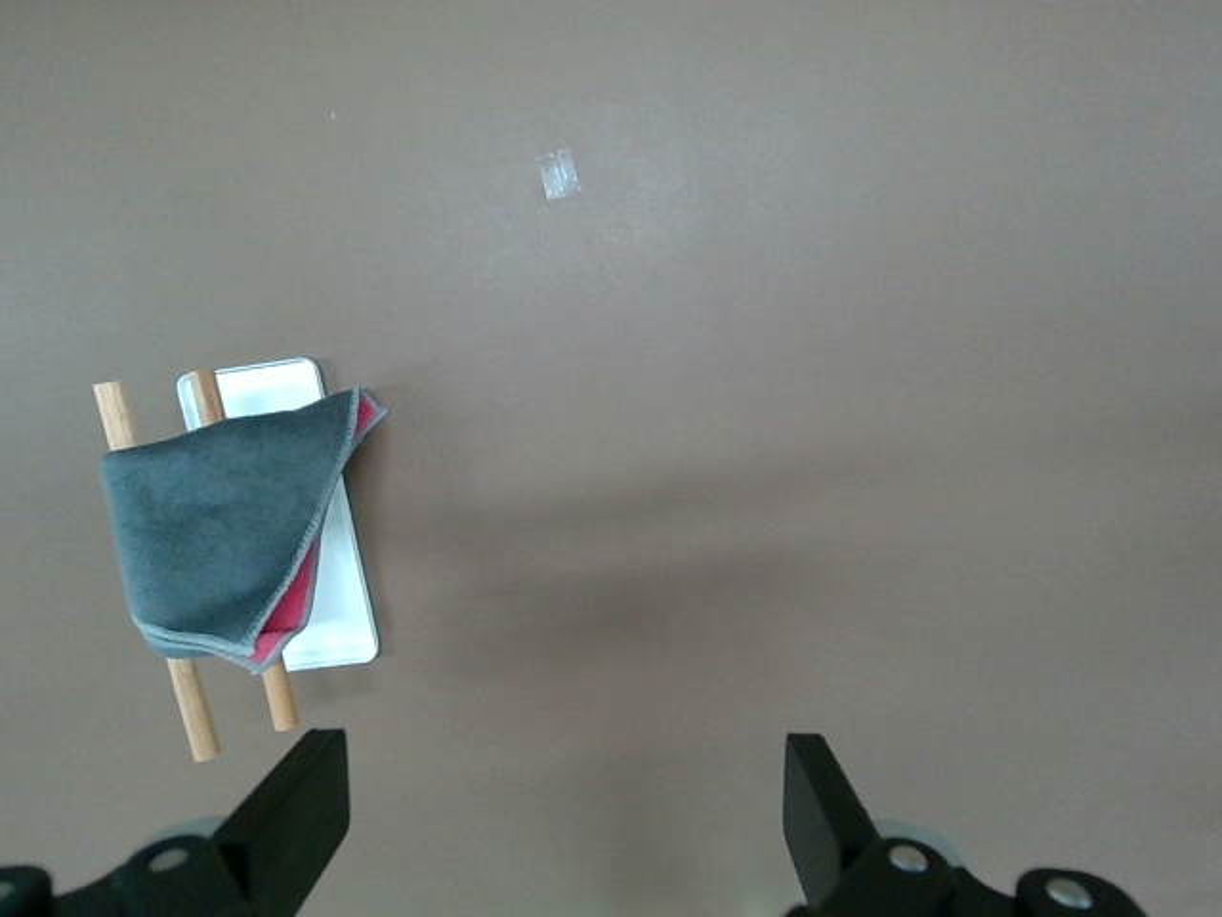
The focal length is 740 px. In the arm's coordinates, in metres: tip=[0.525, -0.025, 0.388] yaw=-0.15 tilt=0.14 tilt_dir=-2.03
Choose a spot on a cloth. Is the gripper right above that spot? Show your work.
Cloth: at (218, 526)
Spot straight below the gripper: (624, 433)
Error right in the image ≈ -0.245 m
Error up in the image ≈ -0.031 m
Image right, in the arm's axes = (cos(yaw), sin(yaw)) = (cos(-0.15), sin(-0.15)) = (0.989, -0.149)
Image up, in the arm's axes = (-sin(yaw), cos(yaw)) = (0.149, 0.989)
Move = error right × image right + error up × image up = -0.245 × (0.989, -0.149) + (-0.031) × (0.149, 0.989) = (-0.247, 0.006) m
New position = tip + move = (0.525, -0.025) + (-0.247, 0.006) = (0.278, -0.019) m
Length of the move = √((-0.247)² + 0.006²) = 0.247 m
Lined up (within 0.02 m)? 0.247 ≥ 0.02, so no
